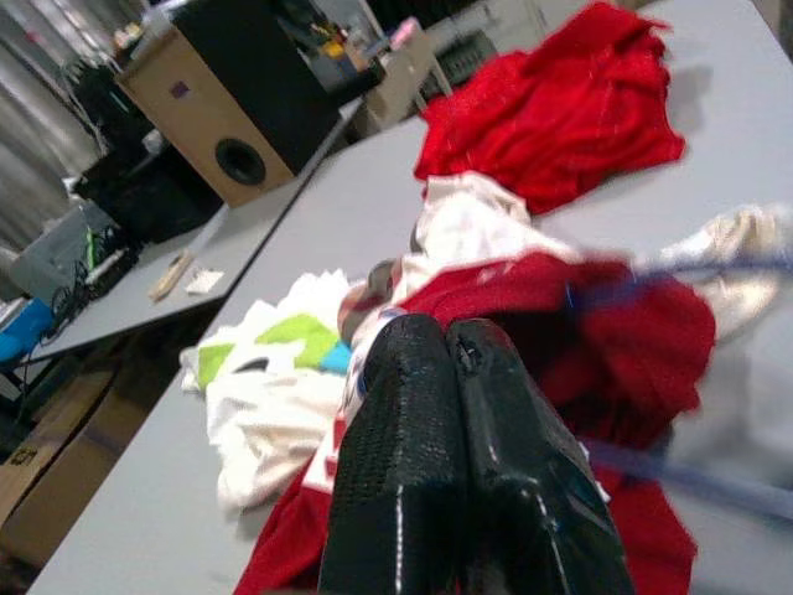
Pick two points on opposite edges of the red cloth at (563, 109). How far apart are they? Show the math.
Physical span ≈ 31.5 cm
Edge pixels: (415, 170), (664, 69)
Span in the image = √((664 − 415)² + (170 − 69)²) = 269 px
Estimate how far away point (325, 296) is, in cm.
51.1
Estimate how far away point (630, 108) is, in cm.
45.3
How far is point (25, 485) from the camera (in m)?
1.106
